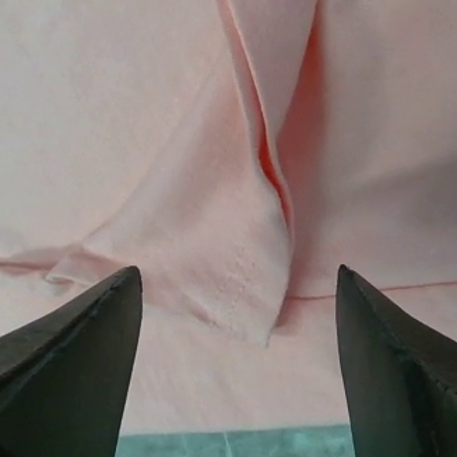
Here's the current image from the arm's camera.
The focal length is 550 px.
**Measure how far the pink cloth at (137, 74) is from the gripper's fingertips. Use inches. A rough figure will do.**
4

